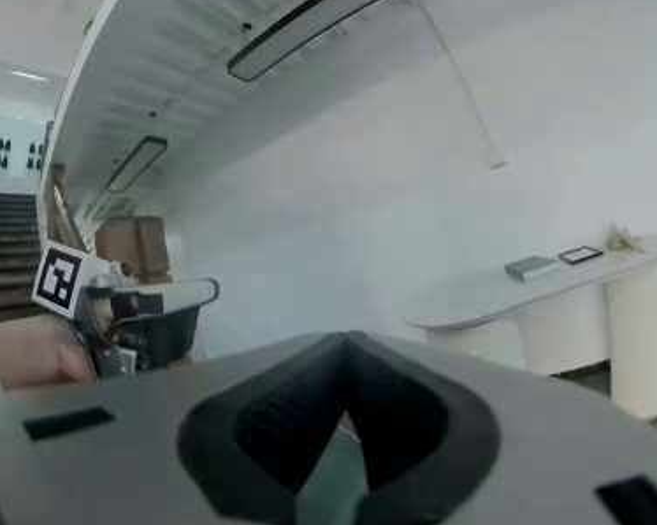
[INFO] the point at (485, 334) camera distance (cm): 91.0
[INFO] table position in the image: (547, 292)
[INFO] deeper of the point at (371, 171) and the point at (132, 241): point at (371, 171)
